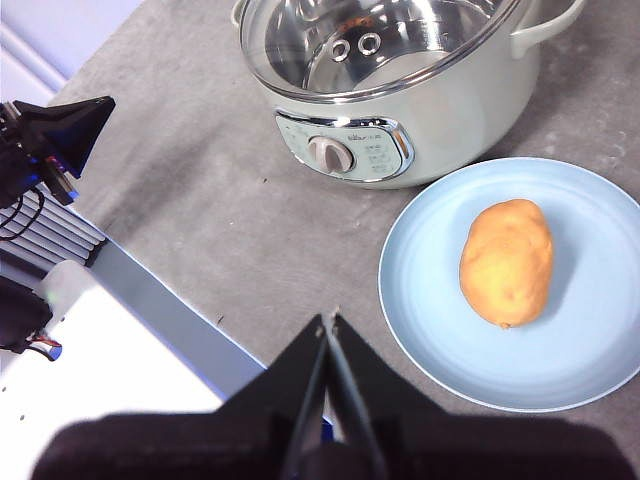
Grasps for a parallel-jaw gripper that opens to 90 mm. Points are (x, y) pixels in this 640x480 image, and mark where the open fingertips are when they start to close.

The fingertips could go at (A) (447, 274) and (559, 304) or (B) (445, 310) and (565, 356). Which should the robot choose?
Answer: A

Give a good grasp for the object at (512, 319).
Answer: [[450, 254], [569, 279]]

